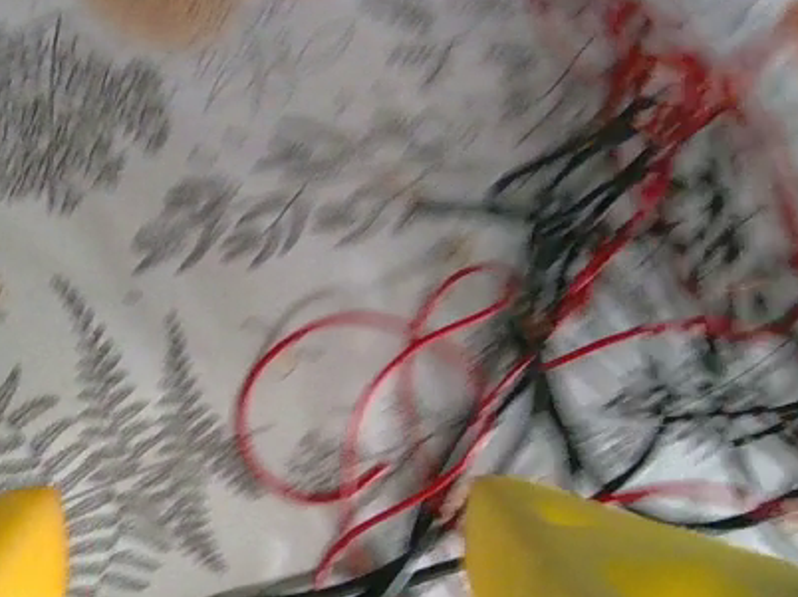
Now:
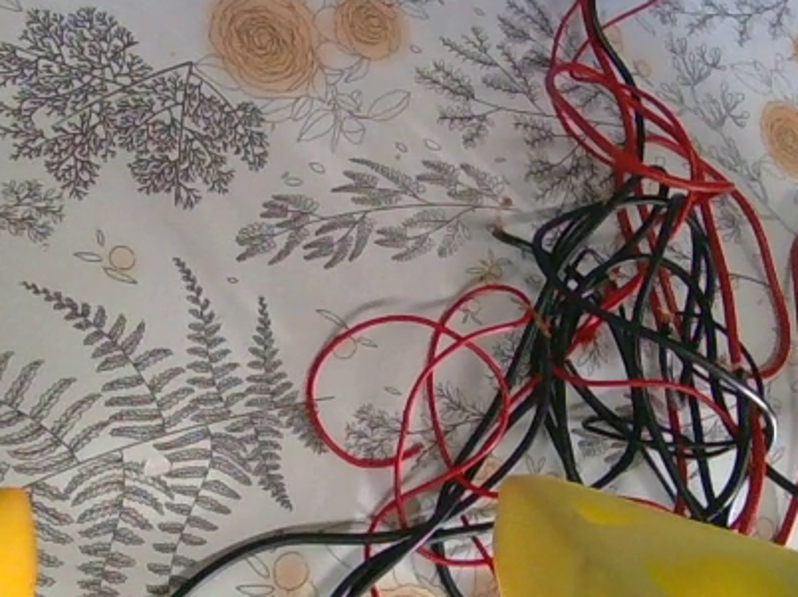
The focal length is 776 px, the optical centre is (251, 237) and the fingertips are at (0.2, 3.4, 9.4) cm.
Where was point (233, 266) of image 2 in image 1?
[131, 280]
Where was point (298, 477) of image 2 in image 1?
[231, 531]
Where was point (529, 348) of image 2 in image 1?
[511, 334]
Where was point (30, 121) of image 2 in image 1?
out of view
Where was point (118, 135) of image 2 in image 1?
out of view
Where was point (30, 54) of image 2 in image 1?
out of view
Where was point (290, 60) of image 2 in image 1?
out of view
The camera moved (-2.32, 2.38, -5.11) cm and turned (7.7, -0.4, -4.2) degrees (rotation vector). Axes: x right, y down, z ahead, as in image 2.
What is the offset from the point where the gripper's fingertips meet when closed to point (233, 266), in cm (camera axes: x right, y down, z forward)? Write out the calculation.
Same point in image 1: (131, 280)
Lens distortion: small
With the camera's turn undone = (131, 280) rotated by (-7.7, 0.4, 4.2) degrees = (128, 377)
Shift in y = 377 - 266 = 111 px
Pixels from centre = 377 - 237 = 140 px
Depth = (focal length · move down - pixels from centre · move ahead) / shift = (776 · 2.38 - 140 · (-5.11)) / 111 = (1846.88 - (-715.4)) / 111 = 2562.28 / 111 = 23.1 cm
Right of the camera = (x - centre x) · depth / focal length = (233 - 251) · 23.1 / 776 = -0.5 cm
Down from the camera = (y - centre y) · depth / focal length = (266 - 237) · 23.1 / 776 = 0.9 cm
From the fingertips = (right, down, depth) - fingertips = (-0.5, 0.9, 23.1) - (0.2, 3.4, 9.4) = (-0.7, -2.5, 13.7) cm
Between the fingers? no
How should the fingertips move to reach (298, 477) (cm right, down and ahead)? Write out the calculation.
Same point in image 1: (231, 531)
Lens distortion: small
With the camera's turn undone = (231, 531) rotated by (-7.7, 0.4, 4.2) degrees = (209, 655)
Shift in y = 655 - 477 = 178 px
Pixels from centre = 655 - 237 = 418 px
Depth = (focal length · move down - pixels from centre · move ahead) / shift = (776 · 2.38 - 418 · (-5.11)) / 178 = (1846.88 - (-2135.98)) / 178 = 3982.86 / 178 = 22.4 cm
Right of the camera = (x - centre x) · depth / focal length = (298 - 251) · 22.4 / 776 = 1.4 cm
Down from the camera = (y - centre y) · depth / focal length = (477 - 237) · 22.4 / 776 = 6.9 cm
From the fingertips = (right, down, depth) - fingertips = (1.4, 6.9, 22.4) - (0.2, 3.4, 9.4) = (1.2, 3.5, 13.0) cm
Between the fingers? no
